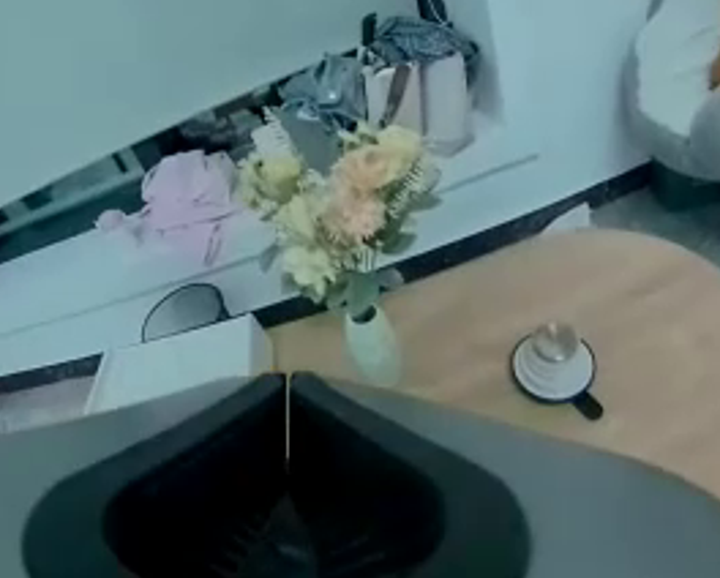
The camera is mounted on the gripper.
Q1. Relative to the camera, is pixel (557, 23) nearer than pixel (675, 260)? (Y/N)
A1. N.

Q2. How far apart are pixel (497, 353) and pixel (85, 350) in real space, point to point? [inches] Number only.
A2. 44.5

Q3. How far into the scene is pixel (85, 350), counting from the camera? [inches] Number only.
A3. 42.3

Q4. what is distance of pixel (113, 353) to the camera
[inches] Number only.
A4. 20.8

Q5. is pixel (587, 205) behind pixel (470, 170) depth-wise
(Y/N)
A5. Y.

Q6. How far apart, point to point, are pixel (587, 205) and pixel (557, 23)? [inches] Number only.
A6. 21.4

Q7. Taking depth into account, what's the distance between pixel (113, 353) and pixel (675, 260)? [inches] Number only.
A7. 29.9

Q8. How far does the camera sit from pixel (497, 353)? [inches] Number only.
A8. 19.0

